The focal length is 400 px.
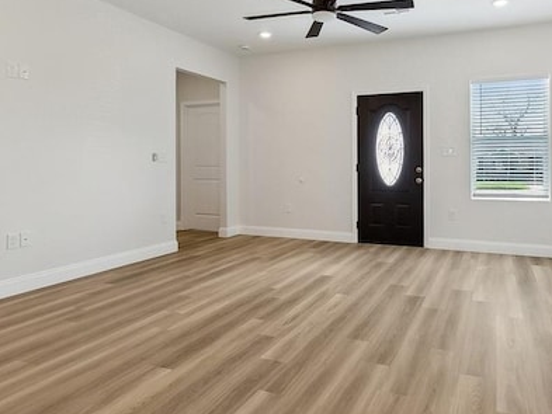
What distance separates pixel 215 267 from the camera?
4733mm

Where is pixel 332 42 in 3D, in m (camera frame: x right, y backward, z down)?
(0.84, -5.68, -2.42)

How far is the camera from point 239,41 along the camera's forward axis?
5.80 m

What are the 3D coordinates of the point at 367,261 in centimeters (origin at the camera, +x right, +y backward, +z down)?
(111, -475, 65)

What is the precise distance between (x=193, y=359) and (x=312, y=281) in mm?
1727

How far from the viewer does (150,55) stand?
514 centimetres

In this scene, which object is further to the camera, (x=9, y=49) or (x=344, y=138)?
(x=344, y=138)

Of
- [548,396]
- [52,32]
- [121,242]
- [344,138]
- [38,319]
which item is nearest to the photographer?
[548,396]

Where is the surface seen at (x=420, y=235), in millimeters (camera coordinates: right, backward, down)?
(2027, -5402, 388)

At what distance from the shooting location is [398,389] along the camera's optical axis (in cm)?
204

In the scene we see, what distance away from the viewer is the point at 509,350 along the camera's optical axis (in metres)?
2.35

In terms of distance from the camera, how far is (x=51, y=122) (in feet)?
13.7

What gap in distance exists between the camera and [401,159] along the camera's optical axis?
5486mm

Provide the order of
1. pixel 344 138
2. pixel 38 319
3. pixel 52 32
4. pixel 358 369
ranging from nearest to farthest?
1. pixel 358 369
2. pixel 38 319
3. pixel 52 32
4. pixel 344 138

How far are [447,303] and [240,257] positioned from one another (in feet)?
8.83

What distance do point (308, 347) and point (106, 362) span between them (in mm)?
1172

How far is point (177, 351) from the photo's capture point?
104 inches

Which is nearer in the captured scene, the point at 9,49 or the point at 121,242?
the point at 9,49

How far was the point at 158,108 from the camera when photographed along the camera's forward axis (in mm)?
5300

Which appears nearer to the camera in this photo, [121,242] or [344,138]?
[121,242]

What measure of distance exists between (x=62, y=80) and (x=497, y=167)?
16.8 ft

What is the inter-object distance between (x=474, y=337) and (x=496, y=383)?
58 centimetres

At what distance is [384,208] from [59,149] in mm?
3962
